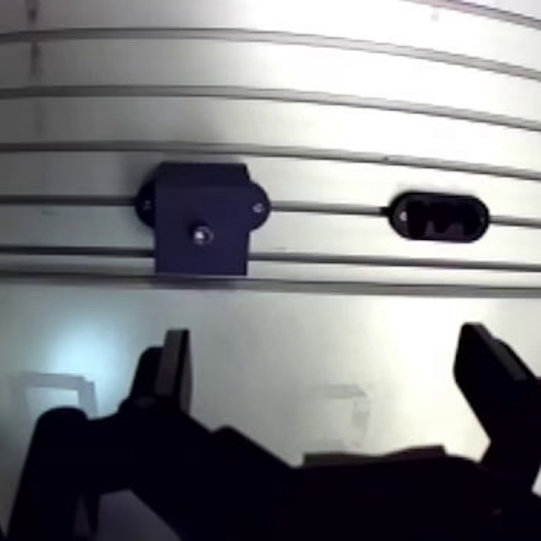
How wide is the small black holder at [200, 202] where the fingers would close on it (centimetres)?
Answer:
About 10.9 centimeters.
